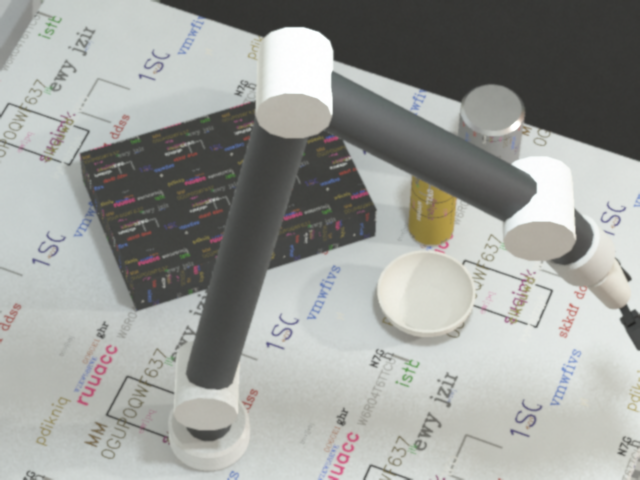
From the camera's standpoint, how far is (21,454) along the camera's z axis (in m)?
2.764

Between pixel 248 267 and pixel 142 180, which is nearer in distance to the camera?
pixel 248 267

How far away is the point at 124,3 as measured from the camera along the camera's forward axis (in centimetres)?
312.6

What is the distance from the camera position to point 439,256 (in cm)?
287.5

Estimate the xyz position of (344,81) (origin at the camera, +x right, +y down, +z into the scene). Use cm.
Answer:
(2.2, -14.1, 226.0)

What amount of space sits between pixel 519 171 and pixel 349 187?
57.2cm

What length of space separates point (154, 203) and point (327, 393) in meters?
0.299

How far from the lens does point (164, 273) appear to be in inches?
111.56

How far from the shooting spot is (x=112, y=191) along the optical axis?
114.03 inches

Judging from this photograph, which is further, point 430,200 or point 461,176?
point 430,200

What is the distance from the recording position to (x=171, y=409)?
9.180 feet

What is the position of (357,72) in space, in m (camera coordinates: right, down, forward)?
(0.045, -0.203, 3.068)

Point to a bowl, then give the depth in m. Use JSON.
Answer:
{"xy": [426, 293], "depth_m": 2.884}

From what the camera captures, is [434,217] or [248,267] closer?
[248,267]

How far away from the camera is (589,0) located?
3.242 meters

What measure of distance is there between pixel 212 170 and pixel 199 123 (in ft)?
0.228

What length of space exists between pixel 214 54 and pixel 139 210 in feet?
0.944

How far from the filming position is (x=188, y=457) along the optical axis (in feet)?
8.982
